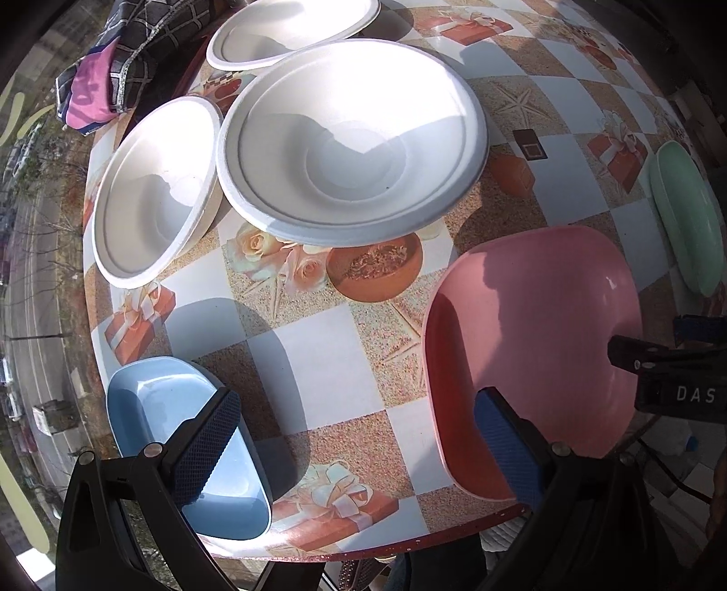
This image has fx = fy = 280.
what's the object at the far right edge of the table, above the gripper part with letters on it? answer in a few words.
a light green dish
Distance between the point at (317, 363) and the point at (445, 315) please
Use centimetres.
about 7.3 centimeters
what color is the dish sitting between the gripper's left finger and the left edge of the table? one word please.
blue
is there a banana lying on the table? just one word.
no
